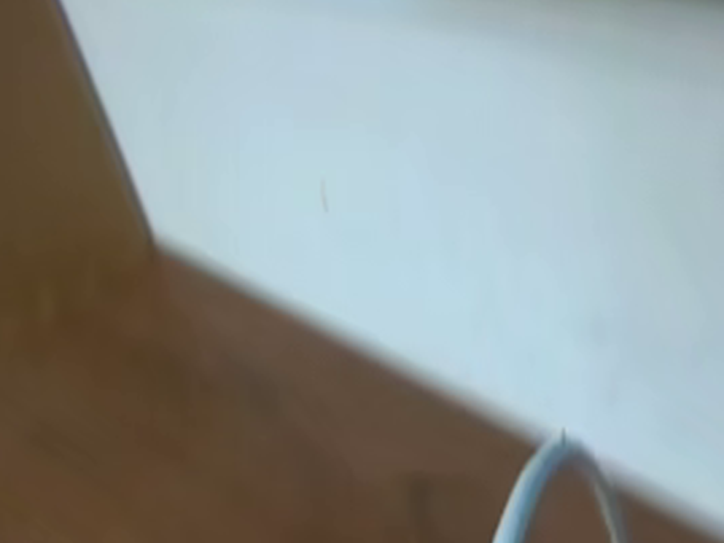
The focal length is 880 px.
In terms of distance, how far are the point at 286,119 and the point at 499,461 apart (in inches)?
13.30

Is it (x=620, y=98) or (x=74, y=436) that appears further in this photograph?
(x=74, y=436)

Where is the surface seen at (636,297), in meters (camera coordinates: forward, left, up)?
(0.568, -0.184, -0.017)

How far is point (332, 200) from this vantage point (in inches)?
30.55

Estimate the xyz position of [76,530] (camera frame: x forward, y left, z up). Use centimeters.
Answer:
(73.5, 23.4, -21.6)

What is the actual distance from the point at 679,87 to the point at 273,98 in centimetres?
38.3

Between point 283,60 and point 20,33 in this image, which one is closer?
point 283,60

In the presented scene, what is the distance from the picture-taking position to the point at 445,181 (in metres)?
0.651

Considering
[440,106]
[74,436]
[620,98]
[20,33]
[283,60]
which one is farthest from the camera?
[20,33]

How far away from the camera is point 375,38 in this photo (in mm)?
631

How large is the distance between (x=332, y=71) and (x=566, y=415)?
0.326 metres

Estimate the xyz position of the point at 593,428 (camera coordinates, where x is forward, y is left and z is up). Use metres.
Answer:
(0.670, -0.184, -0.125)

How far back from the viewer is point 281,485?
0.732 metres

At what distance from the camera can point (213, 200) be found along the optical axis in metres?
0.936

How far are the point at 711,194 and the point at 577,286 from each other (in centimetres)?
13.9

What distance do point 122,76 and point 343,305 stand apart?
0.330 m

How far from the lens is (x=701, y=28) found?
44.8 cm

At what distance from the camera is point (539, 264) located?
2.041 ft

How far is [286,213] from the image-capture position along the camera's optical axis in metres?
0.840

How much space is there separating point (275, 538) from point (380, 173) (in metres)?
0.301

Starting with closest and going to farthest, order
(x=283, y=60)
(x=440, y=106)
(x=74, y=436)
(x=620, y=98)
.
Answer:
(x=620, y=98) < (x=440, y=106) < (x=283, y=60) < (x=74, y=436)

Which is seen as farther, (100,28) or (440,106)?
(100,28)

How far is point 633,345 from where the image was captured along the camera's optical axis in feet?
1.945
